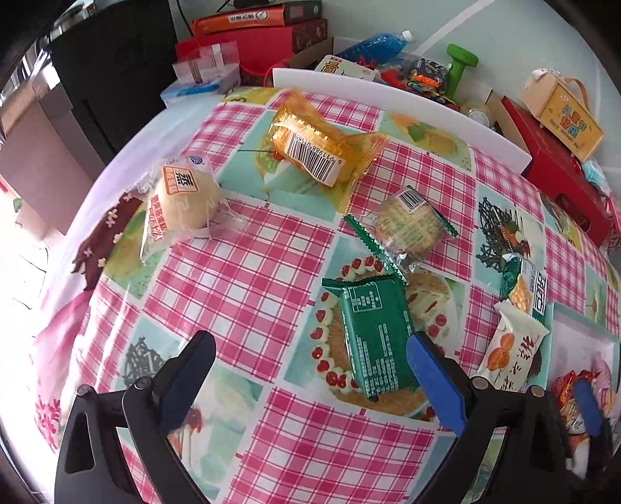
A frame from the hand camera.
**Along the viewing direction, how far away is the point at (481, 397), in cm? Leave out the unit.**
5.7

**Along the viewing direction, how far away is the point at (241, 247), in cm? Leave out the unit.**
18.0

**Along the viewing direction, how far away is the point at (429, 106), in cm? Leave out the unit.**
23.2

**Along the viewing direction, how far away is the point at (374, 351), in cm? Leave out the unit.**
12.6

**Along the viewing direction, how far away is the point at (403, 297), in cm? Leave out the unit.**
14.2

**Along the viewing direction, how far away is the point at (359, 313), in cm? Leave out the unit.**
13.6

